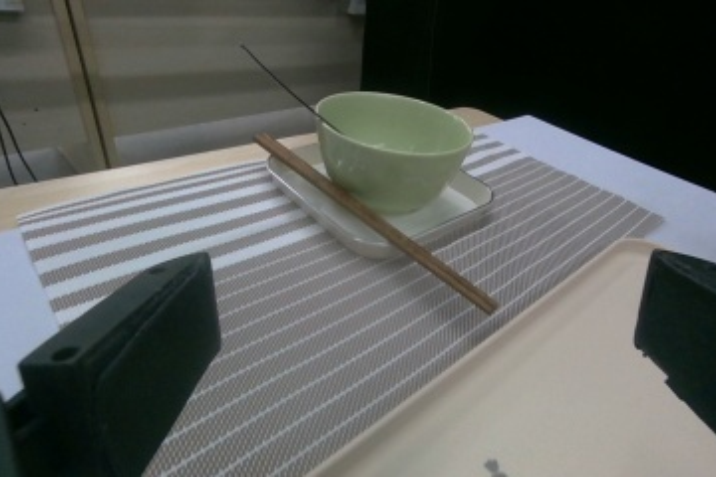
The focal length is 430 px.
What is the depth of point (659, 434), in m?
0.209
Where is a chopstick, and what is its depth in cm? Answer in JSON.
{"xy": [476, 295], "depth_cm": 24.2}
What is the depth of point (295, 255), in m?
0.285
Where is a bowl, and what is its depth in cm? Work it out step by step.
Location: (394, 154)
Edges: (321, 153), (466, 153)
Apparent size = 466 - 321 = 145 px
True size ~ 10.2 cm
Depth = focal length * true size / apparent size = 430 * 10.2 / 145 = 30.2 cm
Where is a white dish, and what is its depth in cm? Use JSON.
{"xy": [462, 193], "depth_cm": 38.0}
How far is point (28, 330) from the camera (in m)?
0.208
